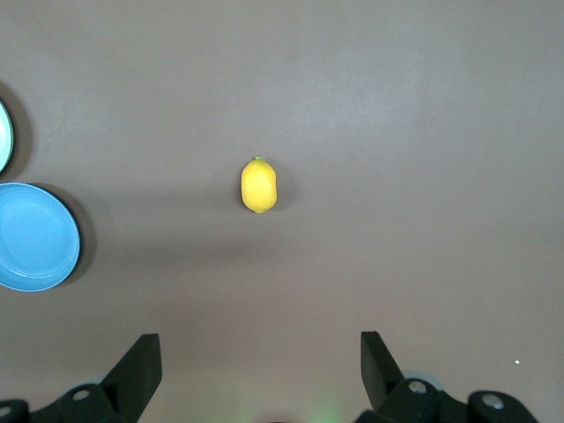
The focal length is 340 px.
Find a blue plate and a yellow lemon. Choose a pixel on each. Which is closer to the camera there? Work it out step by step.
Blue plate: at (40, 238), depth ≈ 60.8 cm
Yellow lemon: at (259, 175), depth ≈ 53.6 cm
Compare the depths: 53.6 < 60.8
Closer to the camera: yellow lemon
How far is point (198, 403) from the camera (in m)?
0.687
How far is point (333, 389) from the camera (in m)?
0.677
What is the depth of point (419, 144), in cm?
57.7
